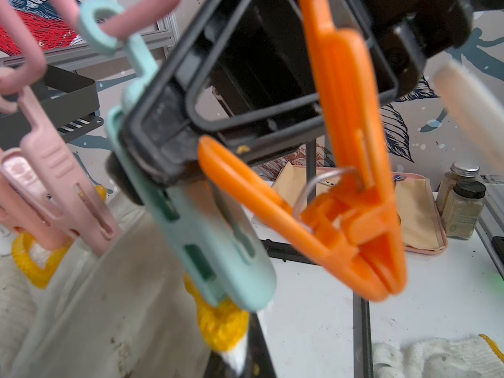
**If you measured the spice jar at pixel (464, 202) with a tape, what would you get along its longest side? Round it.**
About 4 in.

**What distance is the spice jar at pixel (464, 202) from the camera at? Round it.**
About 18 in.

